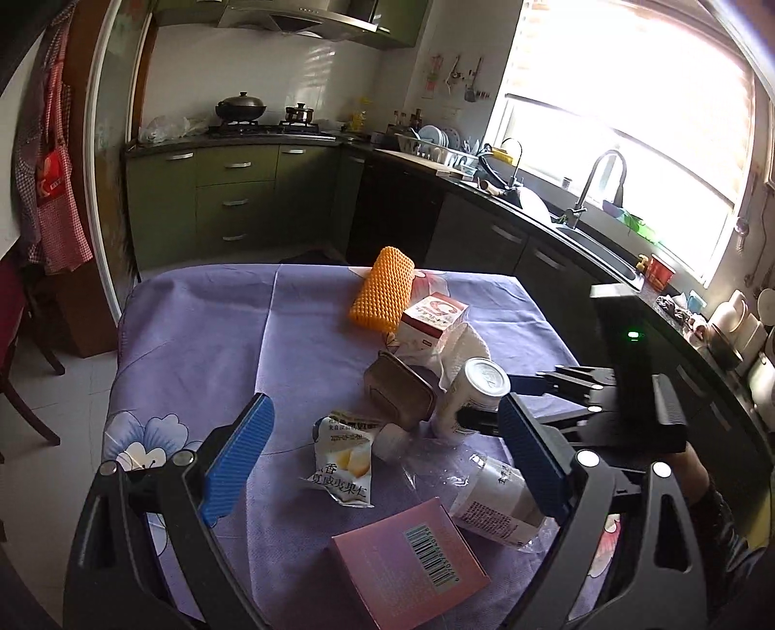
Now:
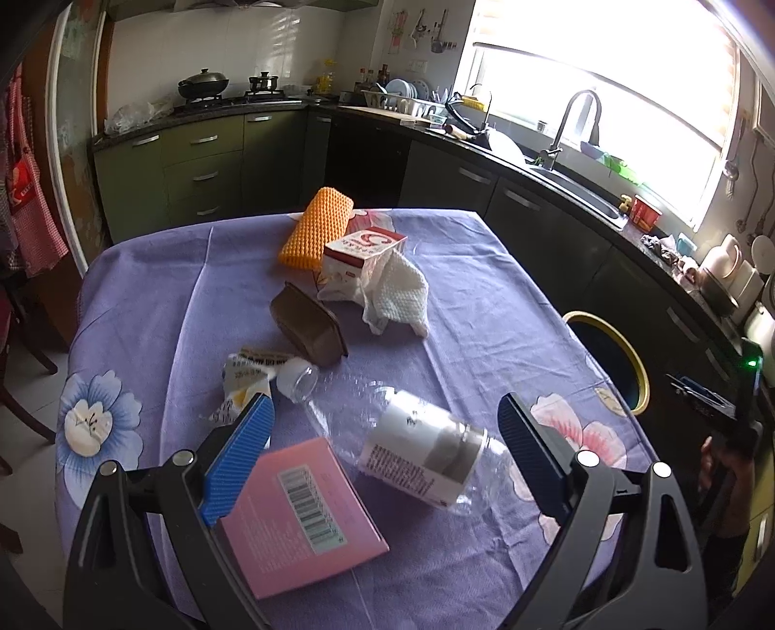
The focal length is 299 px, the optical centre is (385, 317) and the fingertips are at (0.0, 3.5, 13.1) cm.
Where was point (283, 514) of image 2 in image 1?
[410, 565]
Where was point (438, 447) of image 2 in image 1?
[521, 499]
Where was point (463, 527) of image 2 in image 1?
[523, 563]
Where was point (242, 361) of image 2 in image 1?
[339, 425]
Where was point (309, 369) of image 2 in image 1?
[401, 434]
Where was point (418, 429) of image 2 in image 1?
[507, 486]
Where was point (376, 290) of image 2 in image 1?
[449, 359]
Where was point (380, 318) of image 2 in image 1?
[452, 385]
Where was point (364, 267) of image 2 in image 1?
[440, 338]
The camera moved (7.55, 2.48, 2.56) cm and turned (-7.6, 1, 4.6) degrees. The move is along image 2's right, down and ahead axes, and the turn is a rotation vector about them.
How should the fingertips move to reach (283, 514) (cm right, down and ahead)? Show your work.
Same point in image 1: (410, 565)
Lens distortion: too large to triangulate
Depth by eye ≈ 12.3 cm
Right of the camera ≈ -5.2 cm
Down from the camera ≈ 10.1 cm
Offset = (right, down, depth) - fingertips = (-5.2, 10.1, 12.3) - (0.0, 3.5, 13.1) = (-5.2, 6.6, -0.8) cm
Would the fingertips close on that exact spot? no
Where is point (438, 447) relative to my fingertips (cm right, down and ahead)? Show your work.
Same point in image 1: (521, 499)
Lens distortion: too large to triangulate
Depth by eye ≈ 16.5 cm
Right of the camera ≈ 3.2 cm
Down from the camera ≈ 7.8 cm
Offset = (right, down, depth) - fingertips = (3.2, 7.8, 16.5) - (0.0, 3.5, 13.1) = (3.2, 4.3, 3.4) cm
Would the fingertips close on that exact spot? no
